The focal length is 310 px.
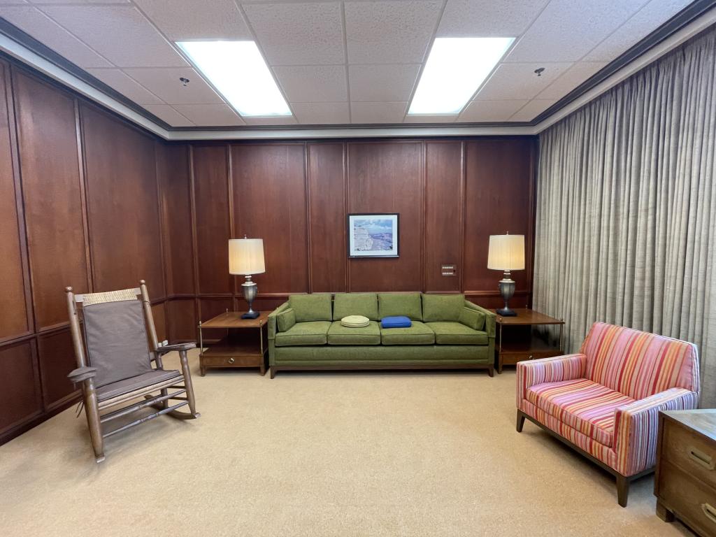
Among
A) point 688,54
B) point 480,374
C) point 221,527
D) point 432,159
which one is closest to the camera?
point 221,527

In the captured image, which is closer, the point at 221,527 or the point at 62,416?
the point at 221,527

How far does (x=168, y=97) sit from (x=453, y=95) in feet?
9.64

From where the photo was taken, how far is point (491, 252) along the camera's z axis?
12.1ft

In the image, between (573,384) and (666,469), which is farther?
(573,384)

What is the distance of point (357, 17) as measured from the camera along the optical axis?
2062 mm

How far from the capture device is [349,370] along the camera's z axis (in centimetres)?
351

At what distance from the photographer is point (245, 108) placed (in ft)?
11.3

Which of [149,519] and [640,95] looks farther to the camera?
[640,95]

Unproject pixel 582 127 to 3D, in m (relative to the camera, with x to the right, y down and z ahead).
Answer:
(2.41, -1.51, 3.29)

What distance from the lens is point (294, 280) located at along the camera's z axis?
14.0ft

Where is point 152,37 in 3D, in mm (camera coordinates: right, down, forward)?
(-1478, -1659, 2207)

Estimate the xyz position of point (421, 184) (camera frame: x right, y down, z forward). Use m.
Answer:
(0.86, -1.13, 4.14)

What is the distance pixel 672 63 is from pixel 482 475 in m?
3.32

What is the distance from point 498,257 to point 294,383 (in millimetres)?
2701

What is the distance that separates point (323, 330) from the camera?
3475 mm

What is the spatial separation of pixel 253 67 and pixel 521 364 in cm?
329

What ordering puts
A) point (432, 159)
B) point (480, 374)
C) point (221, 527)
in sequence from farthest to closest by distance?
point (432, 159) → point (480, 374) → point (221, 527)

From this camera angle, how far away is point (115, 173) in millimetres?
3371

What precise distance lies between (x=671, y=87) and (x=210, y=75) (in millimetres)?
3772

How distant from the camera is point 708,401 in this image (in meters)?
2.12

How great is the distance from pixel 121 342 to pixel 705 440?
12.2 feet

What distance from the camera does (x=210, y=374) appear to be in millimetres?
3506
